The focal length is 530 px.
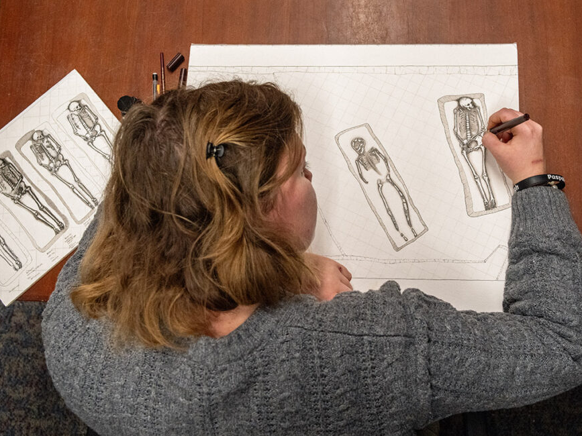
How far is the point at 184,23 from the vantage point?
36.5 inches

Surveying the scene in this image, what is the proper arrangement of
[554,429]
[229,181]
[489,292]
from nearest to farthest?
[229,181] → [489,292] → [554,429]

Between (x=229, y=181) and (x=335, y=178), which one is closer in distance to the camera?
(x=229, y=181)

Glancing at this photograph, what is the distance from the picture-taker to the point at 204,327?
610 millimetres

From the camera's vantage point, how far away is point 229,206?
58cm

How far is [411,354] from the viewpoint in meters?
0.61

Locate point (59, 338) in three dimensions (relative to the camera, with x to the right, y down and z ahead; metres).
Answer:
(-0.29, 0.15, 0.68)

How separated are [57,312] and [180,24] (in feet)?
1.72

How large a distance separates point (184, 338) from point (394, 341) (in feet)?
0.79

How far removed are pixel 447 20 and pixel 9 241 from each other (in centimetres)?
82

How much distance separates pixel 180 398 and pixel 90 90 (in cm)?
58

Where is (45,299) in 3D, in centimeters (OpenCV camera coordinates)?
(-40, 13, 87)

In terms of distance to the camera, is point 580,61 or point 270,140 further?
point 580,61

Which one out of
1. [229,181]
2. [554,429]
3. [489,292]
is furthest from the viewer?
[554,429]

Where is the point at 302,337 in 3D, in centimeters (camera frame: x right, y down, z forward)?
(1, 13, 60)

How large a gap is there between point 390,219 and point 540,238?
0.22 meters

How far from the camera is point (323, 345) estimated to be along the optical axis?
60 centimetres

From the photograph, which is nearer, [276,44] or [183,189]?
[183,189]

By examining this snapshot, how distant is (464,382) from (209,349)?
0.99ft

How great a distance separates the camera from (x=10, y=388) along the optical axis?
4.88 ft

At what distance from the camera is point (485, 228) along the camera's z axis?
2.69 feet

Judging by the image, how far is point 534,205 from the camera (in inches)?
29.9

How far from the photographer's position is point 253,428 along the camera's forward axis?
60 cm
